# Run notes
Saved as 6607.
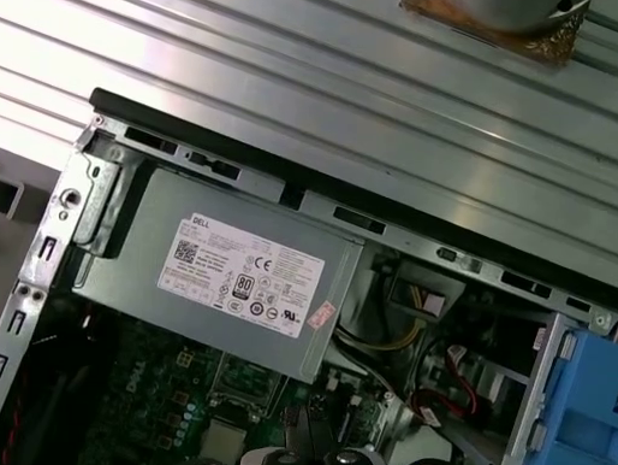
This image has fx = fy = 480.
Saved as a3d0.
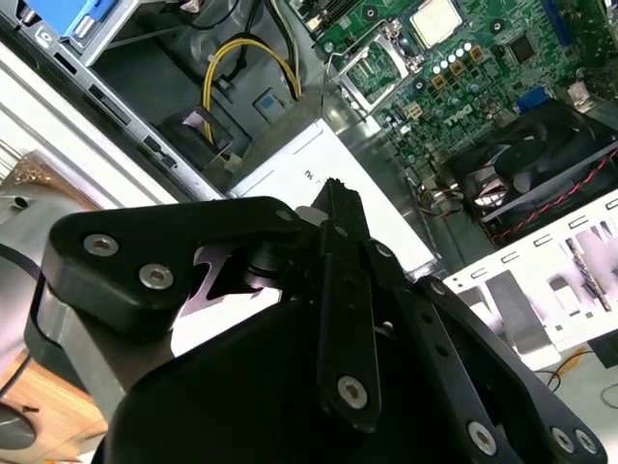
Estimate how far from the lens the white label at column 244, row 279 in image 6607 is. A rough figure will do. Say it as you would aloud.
Ten inches.
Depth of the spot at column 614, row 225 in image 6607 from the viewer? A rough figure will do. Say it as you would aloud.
Seventeen inches.
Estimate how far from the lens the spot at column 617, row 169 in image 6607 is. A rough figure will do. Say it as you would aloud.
Seventeen inches.
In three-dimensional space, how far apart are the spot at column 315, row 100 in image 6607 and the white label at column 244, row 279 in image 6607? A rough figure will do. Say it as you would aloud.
Nine inches.
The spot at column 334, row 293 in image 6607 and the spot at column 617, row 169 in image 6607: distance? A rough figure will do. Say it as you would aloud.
Thirteen inches.
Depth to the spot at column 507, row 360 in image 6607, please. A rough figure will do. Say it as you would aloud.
Eleven inches.
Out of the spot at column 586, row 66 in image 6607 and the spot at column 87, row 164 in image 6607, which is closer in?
The spot at column 87, row 164 in image 6607.
